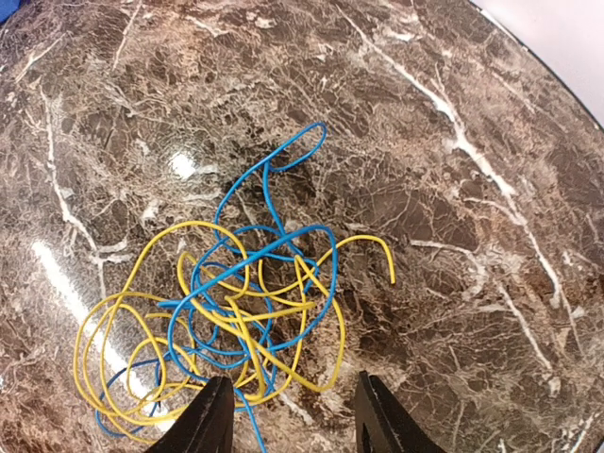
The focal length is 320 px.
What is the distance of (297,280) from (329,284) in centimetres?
1.8

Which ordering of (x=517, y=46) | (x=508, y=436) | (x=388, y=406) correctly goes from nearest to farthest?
(x=388, y=406) → (x=508, y=436) → (x=517, y=46)

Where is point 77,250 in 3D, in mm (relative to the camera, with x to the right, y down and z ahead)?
(-145, 16, 185)

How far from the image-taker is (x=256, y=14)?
21.8 cm

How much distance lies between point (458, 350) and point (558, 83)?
25.3 cm

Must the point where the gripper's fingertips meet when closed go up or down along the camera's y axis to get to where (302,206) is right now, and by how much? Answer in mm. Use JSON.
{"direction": "up", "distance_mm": 64}

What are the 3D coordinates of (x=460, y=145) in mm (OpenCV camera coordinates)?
(112, -55, 193)

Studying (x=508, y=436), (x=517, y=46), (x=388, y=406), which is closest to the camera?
(x=388, y=406)

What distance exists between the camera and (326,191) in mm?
188

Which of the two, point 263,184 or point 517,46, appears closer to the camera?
point 263,184

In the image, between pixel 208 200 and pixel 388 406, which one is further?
pixel 208 200

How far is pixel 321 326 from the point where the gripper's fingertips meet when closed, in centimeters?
8.2

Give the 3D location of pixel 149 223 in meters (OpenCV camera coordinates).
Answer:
(-0.089, -0.003, 0.187)

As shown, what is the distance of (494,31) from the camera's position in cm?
21.5

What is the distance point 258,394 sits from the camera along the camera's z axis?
0.544 feet

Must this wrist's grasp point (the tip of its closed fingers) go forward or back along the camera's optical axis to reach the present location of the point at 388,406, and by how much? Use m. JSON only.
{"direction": "back", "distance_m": 0.022}

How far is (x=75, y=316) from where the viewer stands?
0.577ft

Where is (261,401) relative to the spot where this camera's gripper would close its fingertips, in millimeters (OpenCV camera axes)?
(-18, 47, 72)

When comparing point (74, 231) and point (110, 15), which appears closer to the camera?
point (74, 231)

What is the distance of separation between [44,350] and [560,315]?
1.200ft

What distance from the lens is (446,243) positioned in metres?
0.181

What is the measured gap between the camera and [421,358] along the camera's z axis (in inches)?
6.63

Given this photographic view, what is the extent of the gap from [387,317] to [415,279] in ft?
0.090

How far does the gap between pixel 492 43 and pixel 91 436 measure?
1.430 feet

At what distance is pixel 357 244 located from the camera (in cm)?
18.2

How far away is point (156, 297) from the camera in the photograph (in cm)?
17.8

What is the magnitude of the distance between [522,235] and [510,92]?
115 mm
